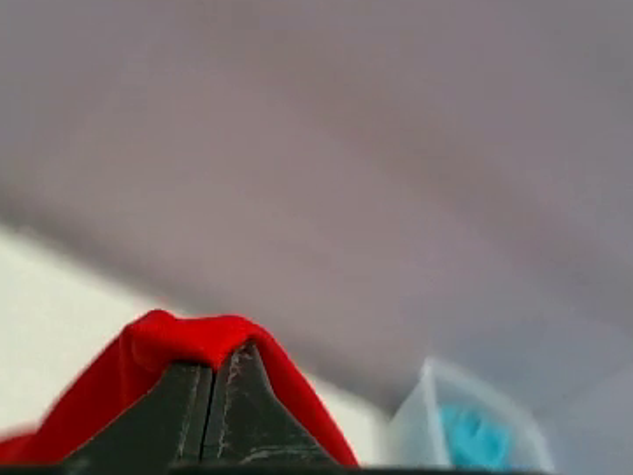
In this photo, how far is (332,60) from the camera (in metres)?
0.69

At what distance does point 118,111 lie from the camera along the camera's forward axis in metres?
0.71

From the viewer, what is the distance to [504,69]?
0.72m

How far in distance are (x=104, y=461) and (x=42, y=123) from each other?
698mm

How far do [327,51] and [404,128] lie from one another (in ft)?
0.41

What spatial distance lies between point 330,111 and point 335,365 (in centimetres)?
42.1

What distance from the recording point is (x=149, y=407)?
0.322 feet

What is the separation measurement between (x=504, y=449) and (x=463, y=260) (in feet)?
1.06

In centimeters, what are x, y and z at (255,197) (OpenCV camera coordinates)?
(-7.2, -4.6, 79.4)

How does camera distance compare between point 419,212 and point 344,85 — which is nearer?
point 344,85

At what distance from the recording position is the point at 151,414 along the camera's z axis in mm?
95

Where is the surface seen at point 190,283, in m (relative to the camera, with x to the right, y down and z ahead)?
(-0.163, 0.059, 0.874)

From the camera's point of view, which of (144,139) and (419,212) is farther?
(419,212)

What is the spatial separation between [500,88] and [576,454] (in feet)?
1.96

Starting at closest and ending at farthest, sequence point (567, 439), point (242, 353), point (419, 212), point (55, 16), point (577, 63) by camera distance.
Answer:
point (242, 353) < point (55, 16) < point (577, 63) < point (419, 212) < point (567, 439)

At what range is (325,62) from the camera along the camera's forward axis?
695 millimetres

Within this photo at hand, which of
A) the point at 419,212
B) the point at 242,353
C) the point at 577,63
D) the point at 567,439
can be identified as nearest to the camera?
the point at 242,353

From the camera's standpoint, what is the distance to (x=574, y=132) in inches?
30.53

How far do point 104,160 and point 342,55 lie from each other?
279 mm

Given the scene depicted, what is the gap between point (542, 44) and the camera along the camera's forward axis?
0.70 meters

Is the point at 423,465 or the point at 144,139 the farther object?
the point at 423,465

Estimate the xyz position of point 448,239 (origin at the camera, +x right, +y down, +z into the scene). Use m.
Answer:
(0.158, 0.003, 0.862)

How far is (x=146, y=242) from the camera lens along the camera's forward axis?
0.82 meters
